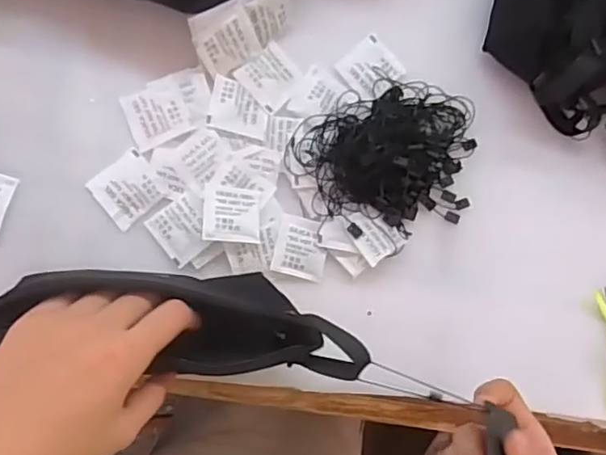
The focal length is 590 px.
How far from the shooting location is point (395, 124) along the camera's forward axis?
1.354ft

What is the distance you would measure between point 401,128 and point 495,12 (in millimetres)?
139

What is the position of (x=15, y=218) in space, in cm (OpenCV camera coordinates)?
(-18.8, -0.5, 37.5)

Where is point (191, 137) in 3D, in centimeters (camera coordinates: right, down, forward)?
(-7.8, -5.9, 41.3)

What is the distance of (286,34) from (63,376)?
0.298m

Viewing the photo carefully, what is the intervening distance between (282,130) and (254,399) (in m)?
0.192

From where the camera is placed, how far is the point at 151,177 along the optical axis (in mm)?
404

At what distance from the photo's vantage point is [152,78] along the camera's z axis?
41.8cm

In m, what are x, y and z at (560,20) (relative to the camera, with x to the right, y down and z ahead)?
(0.169, -0.133, 0.434)

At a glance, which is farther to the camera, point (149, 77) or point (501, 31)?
point (501, 31)

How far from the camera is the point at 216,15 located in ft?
1.346

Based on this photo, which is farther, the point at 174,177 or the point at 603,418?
the point at 603,418

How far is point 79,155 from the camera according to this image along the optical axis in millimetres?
394

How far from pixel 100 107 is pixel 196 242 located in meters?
0.112

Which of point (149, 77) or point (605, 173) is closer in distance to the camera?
point (149, 77)

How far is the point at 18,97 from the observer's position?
39.4 cm

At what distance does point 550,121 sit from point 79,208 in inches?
13.99

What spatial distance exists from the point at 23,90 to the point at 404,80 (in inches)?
10.63

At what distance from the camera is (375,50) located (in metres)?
0.465

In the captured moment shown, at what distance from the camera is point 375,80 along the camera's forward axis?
45.6 centimetres

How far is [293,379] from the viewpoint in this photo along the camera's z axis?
1.349 ft
